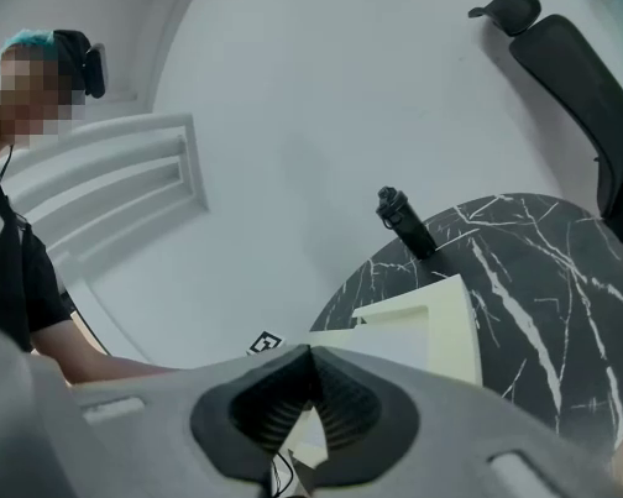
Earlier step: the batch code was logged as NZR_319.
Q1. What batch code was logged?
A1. NZR_319

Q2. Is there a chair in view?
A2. Yes, part of a black chair is visible at the right.

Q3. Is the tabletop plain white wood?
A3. No, the tabletop is dark with white marble-like veins.

Q4. depth of the point at pixel [446, 321]
A4. 226 mm

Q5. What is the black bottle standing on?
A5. The dark marble-patterned table.

Q6. Give me the depth of the spot at pixel [282, 313].
A6. 1346 mm

